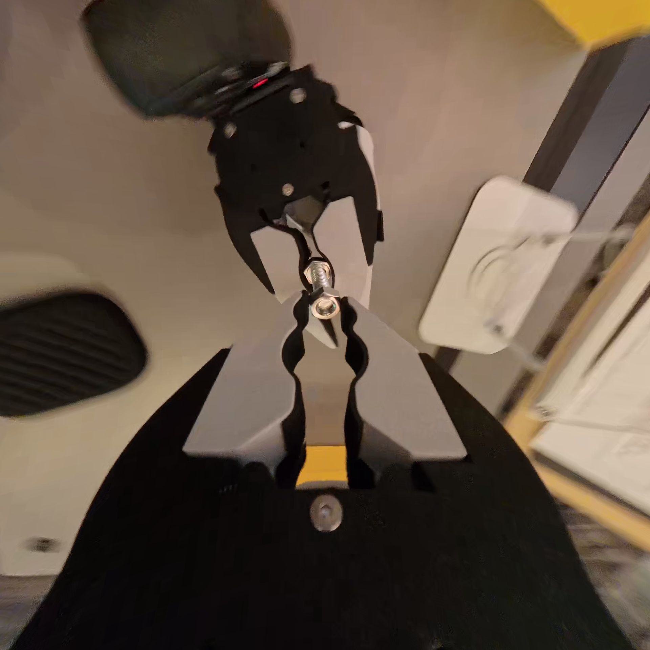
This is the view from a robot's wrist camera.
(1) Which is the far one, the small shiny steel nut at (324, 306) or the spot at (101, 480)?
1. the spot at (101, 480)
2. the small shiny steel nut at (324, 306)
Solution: 1.
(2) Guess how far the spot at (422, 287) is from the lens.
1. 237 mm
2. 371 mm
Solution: 2.
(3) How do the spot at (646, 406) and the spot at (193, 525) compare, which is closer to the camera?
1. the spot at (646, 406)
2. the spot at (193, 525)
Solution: 2.
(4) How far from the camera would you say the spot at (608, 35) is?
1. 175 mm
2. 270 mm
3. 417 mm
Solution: 2.
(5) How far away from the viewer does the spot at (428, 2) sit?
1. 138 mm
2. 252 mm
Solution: 2.
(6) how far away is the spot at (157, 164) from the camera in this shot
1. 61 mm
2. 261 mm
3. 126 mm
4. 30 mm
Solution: 2.
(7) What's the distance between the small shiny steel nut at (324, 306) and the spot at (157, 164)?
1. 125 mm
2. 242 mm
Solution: 2.
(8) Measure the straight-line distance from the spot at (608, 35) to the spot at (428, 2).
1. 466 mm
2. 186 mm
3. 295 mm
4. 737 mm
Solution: 2.
